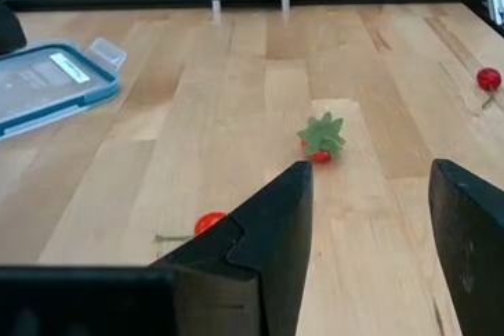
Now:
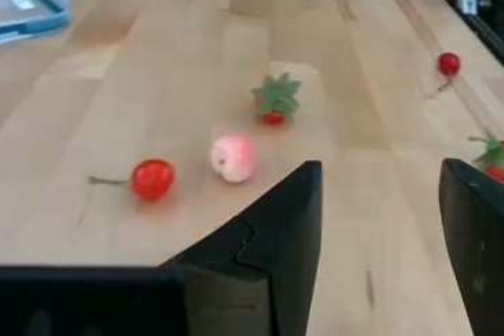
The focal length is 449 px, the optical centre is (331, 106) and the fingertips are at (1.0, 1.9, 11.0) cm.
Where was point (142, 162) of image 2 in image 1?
[203, 216]
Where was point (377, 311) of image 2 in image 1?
out of view
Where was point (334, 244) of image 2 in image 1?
[398, 278]
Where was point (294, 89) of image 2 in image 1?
[338, 126]
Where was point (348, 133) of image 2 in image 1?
[395, 163]
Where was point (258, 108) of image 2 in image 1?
[306, 150]
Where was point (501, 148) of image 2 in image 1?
out of view
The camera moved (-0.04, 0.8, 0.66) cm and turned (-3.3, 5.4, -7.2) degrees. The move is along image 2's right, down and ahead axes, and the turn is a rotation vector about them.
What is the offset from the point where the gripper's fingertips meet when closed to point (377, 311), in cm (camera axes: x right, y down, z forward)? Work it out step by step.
Same point in image 1: out of view, so can't triangulate
Depth by eye: about 24.1 cm
Right of the camera = (x - centre x) * depth / focal length = (377 - 331) * 24.1 / 449 = 2.5 cm
Down from the camera = (y - centre y) * depth / focal length = (311 - 106) * 24.1 / 449 = 11.0 cm
Offset = (right, down, depth) - fingertips = (2.5, 11.0, 24.1) - (1.0, 1.9, 11.0) = (1.5, 9.1, 13.1) cm
Between the fingers? no
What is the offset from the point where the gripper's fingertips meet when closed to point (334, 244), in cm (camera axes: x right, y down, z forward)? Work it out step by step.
Same point in image 1: (398, 278)
Lens distortion: small
Corrected for the turn = (398, 278) rotated by (3.3, -5.4, 7.2) degrees = (335, 252)
Disparity in y = 252 - 244 = 8 px, too small to triangulate
Depth by eye: about 27.4 cm
Right of the camera = (x - centre x) * depth / focal length = (334 - 331) * 27.4 / 449 = 0.2 cm
Down from the camera = (y - centre y) * depth / focal length = (244 - 106) * 27.4 / 449 = 8.4 cm
Offset = (right, down, depth) - fingertips = (0.2, 8.4, 27.4) - (1.0, 1.9, 11.0) = (-0.8, 6.5, 16.4) cm
Between the fingers? no
